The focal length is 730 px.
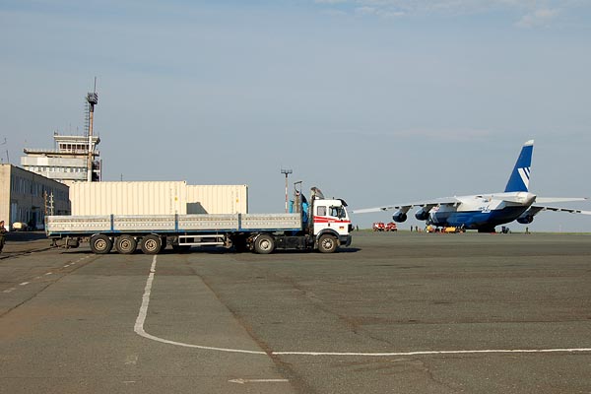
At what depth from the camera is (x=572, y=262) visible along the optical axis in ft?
93.5

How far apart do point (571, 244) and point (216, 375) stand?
44581 mm

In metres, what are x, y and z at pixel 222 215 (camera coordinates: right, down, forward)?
(-3.67, 0.91, 36.47)

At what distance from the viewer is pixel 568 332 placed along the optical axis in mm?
11266

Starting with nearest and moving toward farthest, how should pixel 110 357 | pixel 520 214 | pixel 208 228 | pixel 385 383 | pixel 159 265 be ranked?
pixel 385 383
pixel 110 357
pixel 159 265
pixel 208 228
pixel 520 214

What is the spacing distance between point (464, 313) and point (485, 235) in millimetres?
60038

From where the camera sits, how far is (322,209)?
3688cm

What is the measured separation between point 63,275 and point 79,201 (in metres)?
18.8

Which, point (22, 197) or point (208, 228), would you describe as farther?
point (22, 197)

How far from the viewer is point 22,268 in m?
26.3

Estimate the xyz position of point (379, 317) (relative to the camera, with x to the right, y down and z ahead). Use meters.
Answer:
(1.50, 2.15, 12.98)

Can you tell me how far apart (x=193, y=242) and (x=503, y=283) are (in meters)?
20.0

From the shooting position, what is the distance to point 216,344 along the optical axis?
10.1 meters

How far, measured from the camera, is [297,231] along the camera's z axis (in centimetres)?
3703

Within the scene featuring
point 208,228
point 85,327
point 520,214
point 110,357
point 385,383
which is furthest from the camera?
point 520,214

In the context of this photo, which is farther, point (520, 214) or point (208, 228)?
point (520, 214)

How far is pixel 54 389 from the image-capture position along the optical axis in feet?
23.9

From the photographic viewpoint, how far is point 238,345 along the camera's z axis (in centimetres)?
1002

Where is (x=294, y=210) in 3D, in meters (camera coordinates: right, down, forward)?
(-0.08, 0.70, 38.47)

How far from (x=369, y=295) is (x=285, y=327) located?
5162mm

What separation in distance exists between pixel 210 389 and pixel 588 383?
395 centimetres

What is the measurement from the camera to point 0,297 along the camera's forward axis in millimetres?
16297

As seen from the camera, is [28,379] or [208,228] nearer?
[28,379]
